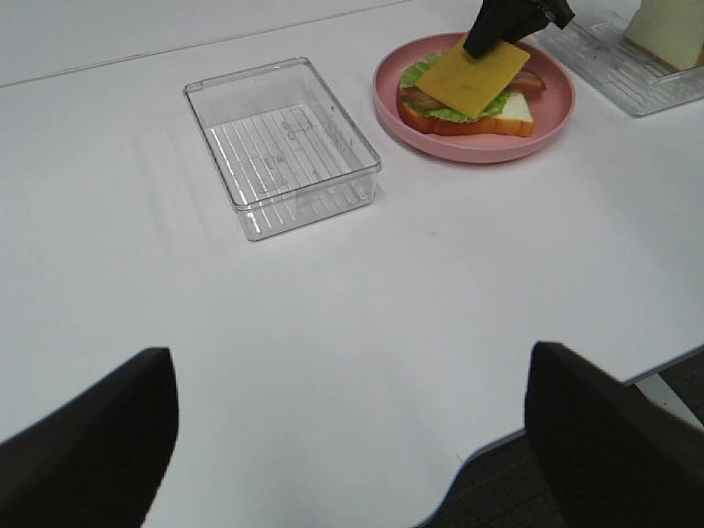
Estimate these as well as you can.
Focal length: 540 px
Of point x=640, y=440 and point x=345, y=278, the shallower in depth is point x=640, y=440.
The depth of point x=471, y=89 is 55 centimeters.
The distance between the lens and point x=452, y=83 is 56 centimeters.
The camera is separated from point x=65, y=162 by 54 centimeters.
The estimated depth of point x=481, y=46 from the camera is 55 centimeters.
